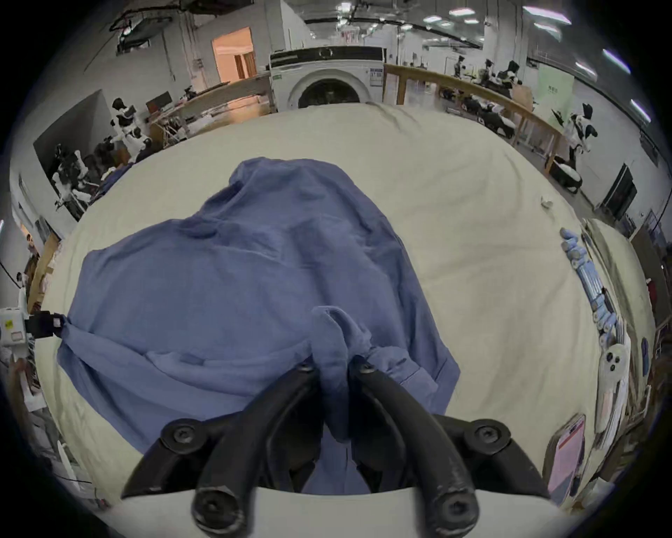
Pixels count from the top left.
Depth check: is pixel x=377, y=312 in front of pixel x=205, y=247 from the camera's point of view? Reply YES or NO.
YES.
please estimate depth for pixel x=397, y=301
Approx. 14.9 centimetres.
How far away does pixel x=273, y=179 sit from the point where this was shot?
Approx. 20.9 centimetres.
